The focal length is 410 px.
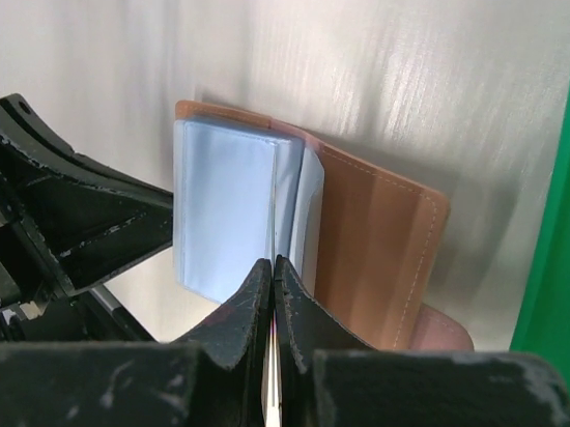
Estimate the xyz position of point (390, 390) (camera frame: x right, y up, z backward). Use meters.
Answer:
(0.008, -0.014, -0.032)

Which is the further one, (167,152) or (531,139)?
(167,152)

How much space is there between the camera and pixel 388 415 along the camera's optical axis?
0.031 metres

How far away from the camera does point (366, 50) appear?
15.2 centimetres

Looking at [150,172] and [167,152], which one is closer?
[167,152]

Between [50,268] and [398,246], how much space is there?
16.7cm

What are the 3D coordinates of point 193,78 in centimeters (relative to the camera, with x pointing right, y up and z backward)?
(-5.1, 7.6, -22.6)

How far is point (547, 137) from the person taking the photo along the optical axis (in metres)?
0.119

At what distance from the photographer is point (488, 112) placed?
0.420 ft

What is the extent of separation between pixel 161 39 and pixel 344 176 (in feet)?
0.496

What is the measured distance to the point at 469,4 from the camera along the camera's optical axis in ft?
0.409

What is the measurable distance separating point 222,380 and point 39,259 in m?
0.194

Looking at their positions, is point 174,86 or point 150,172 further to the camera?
point 150,172

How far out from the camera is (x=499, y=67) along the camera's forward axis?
0.123 m

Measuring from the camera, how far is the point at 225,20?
0.199 meters

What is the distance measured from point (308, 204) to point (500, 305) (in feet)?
0.256

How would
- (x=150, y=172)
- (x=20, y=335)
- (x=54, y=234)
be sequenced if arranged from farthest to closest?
(x=20, y=335), (x=150, y=172), (x=54, y=234)

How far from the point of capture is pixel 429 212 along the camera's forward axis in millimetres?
144

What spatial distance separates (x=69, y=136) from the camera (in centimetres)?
36.8

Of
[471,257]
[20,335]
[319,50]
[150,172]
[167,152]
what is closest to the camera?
[471,257]

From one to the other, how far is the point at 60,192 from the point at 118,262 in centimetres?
4.8

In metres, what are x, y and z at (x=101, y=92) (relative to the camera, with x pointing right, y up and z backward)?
(-0.140, 0.092, -0.307)

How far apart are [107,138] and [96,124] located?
17 millimetres
